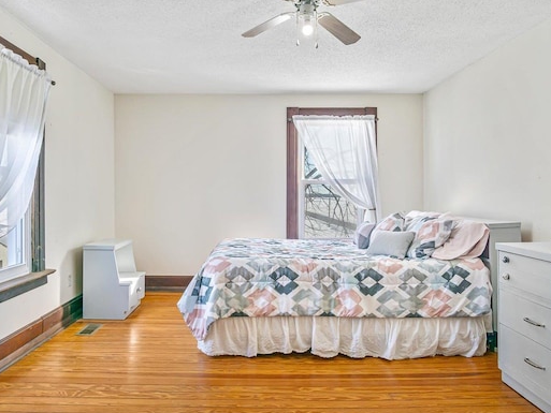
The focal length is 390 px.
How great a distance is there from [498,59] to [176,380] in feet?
11.7

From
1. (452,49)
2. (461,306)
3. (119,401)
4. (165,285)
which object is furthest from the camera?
(165,285)

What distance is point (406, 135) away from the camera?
4914 millimetres

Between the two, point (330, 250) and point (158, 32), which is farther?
point (330, 250)

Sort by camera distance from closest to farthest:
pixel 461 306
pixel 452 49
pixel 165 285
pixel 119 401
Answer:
1. pixel 119 401
2. pixel 461 306
3. pixel 452 49
4. pixel 165 285

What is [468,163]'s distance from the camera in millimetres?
3888

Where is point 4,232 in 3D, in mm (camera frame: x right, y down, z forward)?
(-1749, 166, 2441)

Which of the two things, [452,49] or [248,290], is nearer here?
[248,290]

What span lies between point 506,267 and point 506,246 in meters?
0.13

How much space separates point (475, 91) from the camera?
374 centimetres

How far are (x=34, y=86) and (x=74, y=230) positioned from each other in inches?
55.8

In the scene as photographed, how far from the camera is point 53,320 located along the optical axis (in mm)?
3271

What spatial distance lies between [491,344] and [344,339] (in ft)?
3.77

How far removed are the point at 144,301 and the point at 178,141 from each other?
1.96 meters

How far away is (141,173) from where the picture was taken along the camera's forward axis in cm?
478

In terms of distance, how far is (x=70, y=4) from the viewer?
2.48m

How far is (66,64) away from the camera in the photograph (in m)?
3.52

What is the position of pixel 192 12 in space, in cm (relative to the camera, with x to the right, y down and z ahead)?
(-56, -132, 261)

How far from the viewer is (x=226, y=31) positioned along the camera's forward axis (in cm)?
295

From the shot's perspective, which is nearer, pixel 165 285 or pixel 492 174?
pixel 492 174

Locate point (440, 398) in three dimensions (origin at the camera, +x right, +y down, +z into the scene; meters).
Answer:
(0.97, 1.13, 2.36)

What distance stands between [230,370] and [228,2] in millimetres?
2448

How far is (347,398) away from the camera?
2332 millimetres
